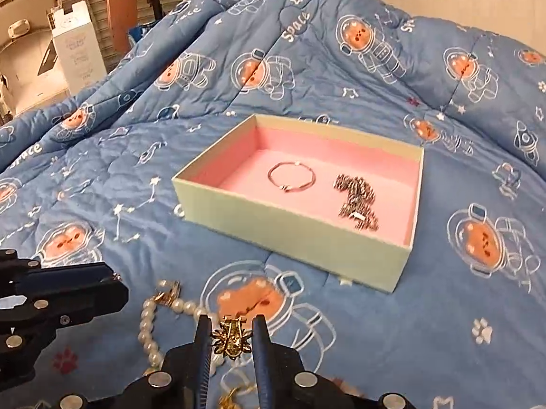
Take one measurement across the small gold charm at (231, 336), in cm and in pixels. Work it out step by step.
Real span ≈ 1.8 cm
Edge pixels: (231, 318), (231, 360)
Span in pixels = 360 - 318 = 42 px
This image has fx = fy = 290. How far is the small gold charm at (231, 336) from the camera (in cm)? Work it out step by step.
Depth = focal length * real span / span in pixels = 290 * 1.8 / 42 = 12.4 cm
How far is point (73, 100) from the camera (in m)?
0.464
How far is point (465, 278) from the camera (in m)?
0.180
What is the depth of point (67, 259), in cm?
24.9
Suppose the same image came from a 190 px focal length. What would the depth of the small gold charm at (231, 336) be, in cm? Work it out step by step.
Depth = focal length * real span / span in pixels = 190 * 1.8 / 42 = 8.1 cm
